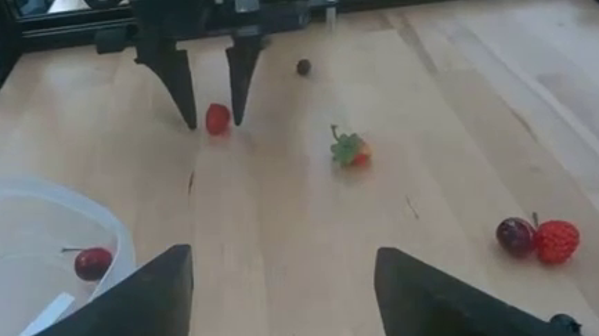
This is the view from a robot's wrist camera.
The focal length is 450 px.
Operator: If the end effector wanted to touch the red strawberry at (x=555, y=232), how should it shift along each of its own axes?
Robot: 183 millimeters right, then 59 millimeters down, then 160 millimeters forward
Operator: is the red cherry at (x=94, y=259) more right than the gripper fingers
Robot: nope
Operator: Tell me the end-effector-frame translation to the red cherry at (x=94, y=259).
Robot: 110 millimeters left, then 83 millimeters down, then 172 millimeters forward
